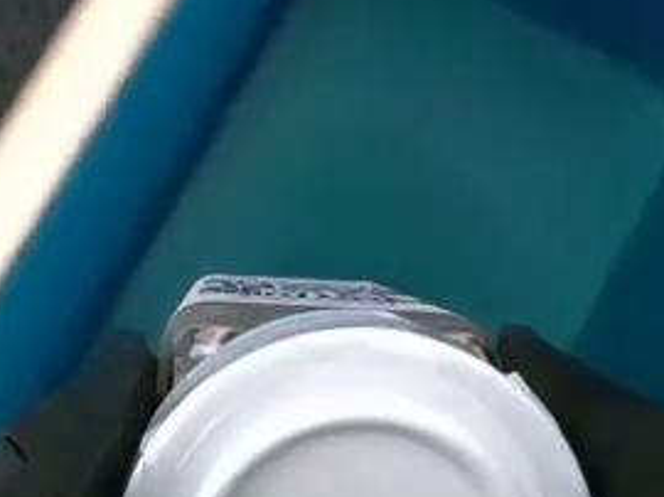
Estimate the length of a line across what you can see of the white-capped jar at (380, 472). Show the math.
Real span ≈ 4.2 cm
Edges: (131, 472), (581, 472)
Span in pixels = 581 - 131 = 450 px
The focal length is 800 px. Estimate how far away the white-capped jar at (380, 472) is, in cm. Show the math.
Distance = focal length * real span / span in pixels = 800 * 4.2 / 450 = 7.5 cm
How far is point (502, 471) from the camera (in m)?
0.072
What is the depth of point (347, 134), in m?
0.213
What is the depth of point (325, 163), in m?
0.213
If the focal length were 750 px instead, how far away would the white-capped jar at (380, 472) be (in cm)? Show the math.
Distance = focal length * real span / span in pixels = 750 * 4.2 / 450 = 7.0 cm
